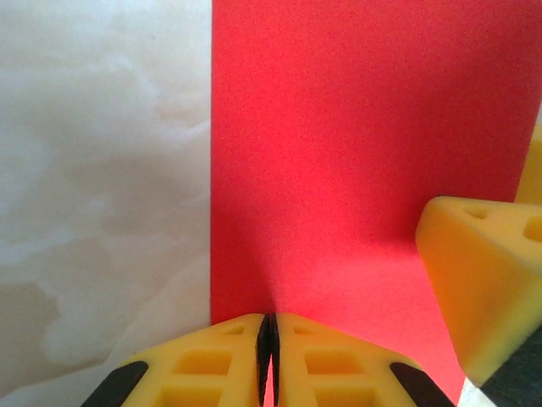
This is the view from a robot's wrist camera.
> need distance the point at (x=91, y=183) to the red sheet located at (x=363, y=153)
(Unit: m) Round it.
0.06
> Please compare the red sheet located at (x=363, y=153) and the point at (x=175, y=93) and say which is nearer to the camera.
point at (x=175, y=93)
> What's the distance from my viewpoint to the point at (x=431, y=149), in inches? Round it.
4
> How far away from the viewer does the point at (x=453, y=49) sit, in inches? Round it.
3
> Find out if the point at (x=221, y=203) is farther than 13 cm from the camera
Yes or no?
No
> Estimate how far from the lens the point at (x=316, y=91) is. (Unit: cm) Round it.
8
